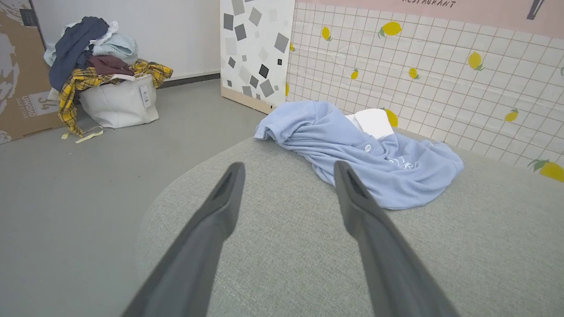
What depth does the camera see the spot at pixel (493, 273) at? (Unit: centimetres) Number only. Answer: 22.4
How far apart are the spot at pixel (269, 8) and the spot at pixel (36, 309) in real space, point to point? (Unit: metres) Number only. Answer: 1.369
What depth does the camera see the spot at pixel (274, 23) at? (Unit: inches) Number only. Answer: 44.7
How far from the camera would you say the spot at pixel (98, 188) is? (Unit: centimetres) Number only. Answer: 81.4
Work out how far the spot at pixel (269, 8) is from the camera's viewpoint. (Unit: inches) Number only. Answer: 43.8
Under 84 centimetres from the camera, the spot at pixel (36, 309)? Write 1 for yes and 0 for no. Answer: 1
